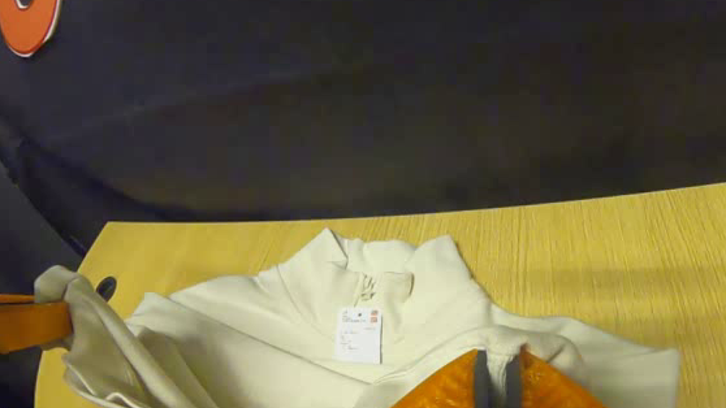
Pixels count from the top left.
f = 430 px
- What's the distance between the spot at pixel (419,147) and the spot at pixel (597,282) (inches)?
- They're about 7.6 inches apart.
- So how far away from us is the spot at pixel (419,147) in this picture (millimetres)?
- The spot at pixel (419,147) sits about 351 millimetres away.
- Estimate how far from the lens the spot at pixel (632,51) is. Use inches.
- 8.9 inches from the camera.
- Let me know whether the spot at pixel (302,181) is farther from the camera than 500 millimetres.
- Nope
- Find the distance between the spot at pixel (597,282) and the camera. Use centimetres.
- 27.4 centimetres.
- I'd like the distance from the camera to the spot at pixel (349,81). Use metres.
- Roughly 0.318 metres from the viewpoint.
